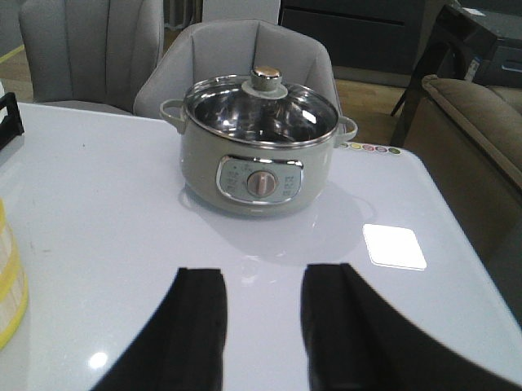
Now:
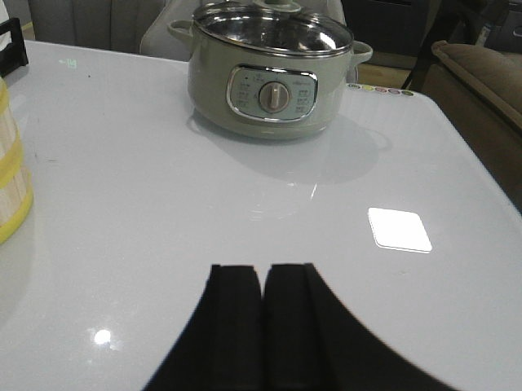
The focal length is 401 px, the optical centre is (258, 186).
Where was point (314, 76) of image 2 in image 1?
[300, 163]
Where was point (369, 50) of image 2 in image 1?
[355, 126]
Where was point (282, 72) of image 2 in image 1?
[269, 162]
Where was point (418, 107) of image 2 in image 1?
[405, 168]
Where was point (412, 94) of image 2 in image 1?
[398, 151]
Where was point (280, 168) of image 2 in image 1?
[269, 249]
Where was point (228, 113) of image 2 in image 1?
[218, 196]
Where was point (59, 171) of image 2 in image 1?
[54, 264]
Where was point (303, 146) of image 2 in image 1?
[291, 220]
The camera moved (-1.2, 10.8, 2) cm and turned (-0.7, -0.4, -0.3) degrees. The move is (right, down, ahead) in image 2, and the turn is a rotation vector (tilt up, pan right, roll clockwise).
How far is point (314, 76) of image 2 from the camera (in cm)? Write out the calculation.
In image 1: (300, 163)
Lens distortion: small
With the camera's turn undone = (300, 163) rotated by (0.7, 0.4, 0.3) degrees = (303, 158)
Parallax in y = 158 − 76 = 82 px
Pixels from centre = 158 − 186 = -28 px
Depth = (focal length × move down − pixels from centre × move ahead) / parallax = (401 × 10.8 − (-28) × 2) / 82 = (4330.8 − (-56)) / 82 = 4386.8 / 82 = 53.5 cm
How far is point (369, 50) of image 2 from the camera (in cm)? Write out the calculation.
In image 1: (355, 126)
Lens distortion: small
With the camera's turn undone = (355, 126) rotated by (0.7, 0.4, 0.3) degrees = (358, 121)
Parallax in y = 121 − 50 = 71 px
Pixels from centre = 121 − 186 = -65 px
Depth = (focal length × move down − pixels from centre × move ahead) / parallax = (401 × 10.8 − (-65) × 2) / 71 = (4330.8 − (-130)) / 71 = 4460.8 / 71 = 62.8 cm
